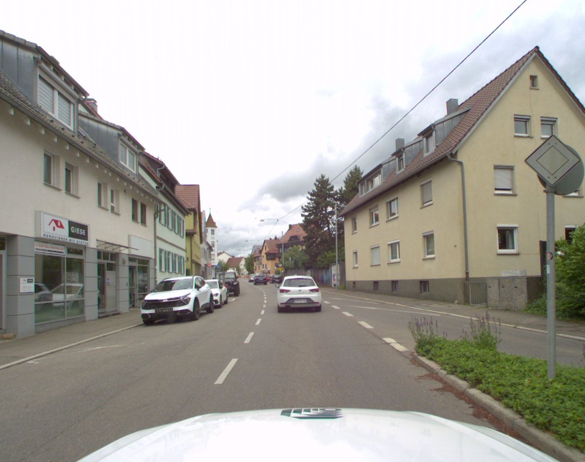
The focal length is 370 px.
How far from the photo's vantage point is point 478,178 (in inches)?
691

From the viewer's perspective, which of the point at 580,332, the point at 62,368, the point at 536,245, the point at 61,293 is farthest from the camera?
the point at 536,245

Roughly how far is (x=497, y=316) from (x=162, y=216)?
789 inches

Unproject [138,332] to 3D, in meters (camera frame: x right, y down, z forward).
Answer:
(-4.62, 3.04, 11.09)

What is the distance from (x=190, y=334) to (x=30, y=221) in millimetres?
6032

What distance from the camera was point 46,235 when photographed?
11.7 metres

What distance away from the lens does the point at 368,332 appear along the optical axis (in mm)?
8994

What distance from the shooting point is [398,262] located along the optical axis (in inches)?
916

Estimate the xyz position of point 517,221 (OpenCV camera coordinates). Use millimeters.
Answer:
(10816, -427, 17582)

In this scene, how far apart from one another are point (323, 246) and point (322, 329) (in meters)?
31.1

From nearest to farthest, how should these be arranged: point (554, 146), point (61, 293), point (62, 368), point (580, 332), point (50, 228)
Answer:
point (554, 146) < point (62, 368) < point (580, 332) < point (50, 228) < point (61, 293)

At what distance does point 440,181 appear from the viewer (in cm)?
1886

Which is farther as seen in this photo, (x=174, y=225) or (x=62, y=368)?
(x=174, y=225)

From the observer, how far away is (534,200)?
17.9m

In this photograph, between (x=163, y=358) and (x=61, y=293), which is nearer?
(x=163, y=358)

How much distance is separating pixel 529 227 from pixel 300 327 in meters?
14.0

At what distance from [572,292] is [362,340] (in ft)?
23.7

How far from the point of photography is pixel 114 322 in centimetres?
1365

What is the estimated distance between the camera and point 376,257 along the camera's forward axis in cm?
2708

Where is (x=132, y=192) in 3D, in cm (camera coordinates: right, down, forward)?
(-798, -184, 1921)

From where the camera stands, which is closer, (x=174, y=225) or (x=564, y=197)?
(x=564, y=197)

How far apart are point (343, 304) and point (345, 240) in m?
22.7

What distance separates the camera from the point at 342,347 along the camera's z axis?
7318 mm
